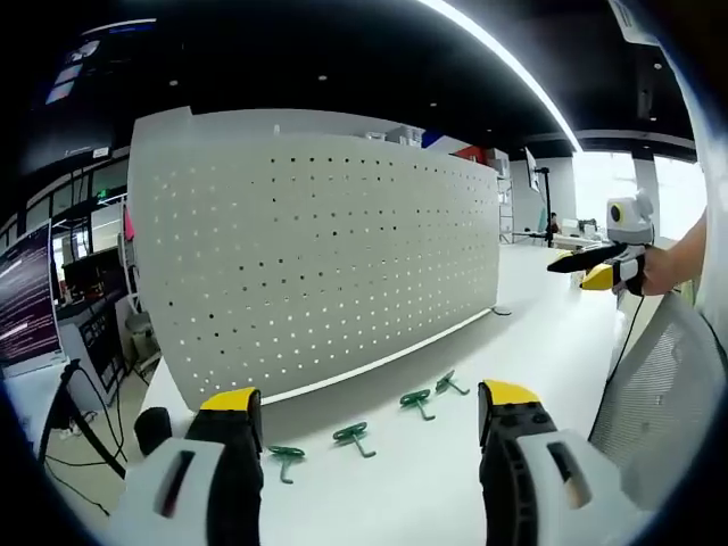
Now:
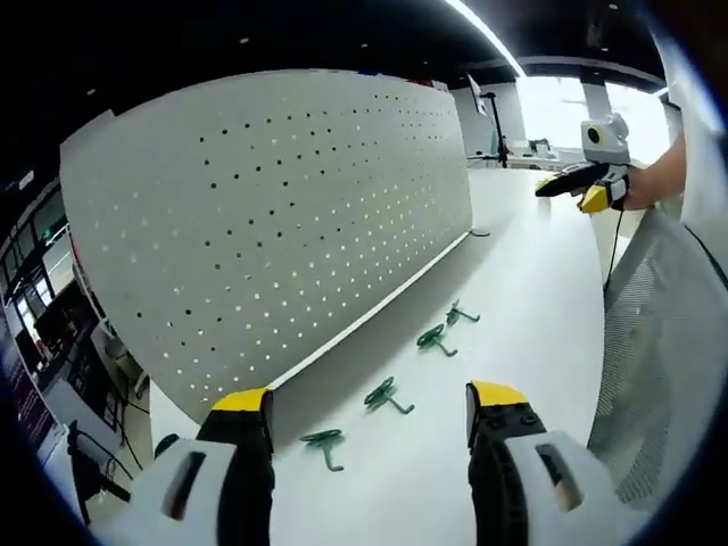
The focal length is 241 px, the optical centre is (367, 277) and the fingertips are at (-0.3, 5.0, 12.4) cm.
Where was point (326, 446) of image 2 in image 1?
[286, 462]
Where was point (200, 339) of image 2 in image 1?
[214, 340]
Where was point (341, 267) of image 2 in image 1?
[355, 318]
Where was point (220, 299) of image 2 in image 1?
[240, 314]
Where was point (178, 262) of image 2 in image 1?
[214, 273]
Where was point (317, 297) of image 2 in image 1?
[324, 339]
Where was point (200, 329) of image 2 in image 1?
[217, 333]
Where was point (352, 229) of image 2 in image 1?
[382, 284]
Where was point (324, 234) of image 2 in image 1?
[347, 285]
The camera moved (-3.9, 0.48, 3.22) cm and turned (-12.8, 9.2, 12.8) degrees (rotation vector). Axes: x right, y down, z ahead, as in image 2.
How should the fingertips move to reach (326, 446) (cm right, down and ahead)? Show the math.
Match in image 1: (286, 462)
Lens distortion: too large to triangulate
Estimated depth ~ 20.0 cm
Right of the camera ~ -4.2 cm
Down from the camera ~ 17.4 cm
Offset = (right, down, depth) - fingertips = (-4.2, 17.4, 20.0) - (-0.3, 5.0, 12.4) = (-3.9, 12.4, 7.6) cm
Would closing now pinch that exact spot? no
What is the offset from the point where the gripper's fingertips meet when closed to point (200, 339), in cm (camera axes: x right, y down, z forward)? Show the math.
Match in image 1: (214, 340)
Lens distortion: too large to triangulate
Estimated depth ~ 20.5 cm
Right of the camera ~ -17.7 cm
Down from the camera ~ 6.6 cm
Offset = (right, down, depth) - fingertips = (-17.7, 6.6, 20.5) - (-0.3, 5.0, 12.4) = (-17.4, 1.6, 8.1) cm
Would closing now pinch that exact spot? no
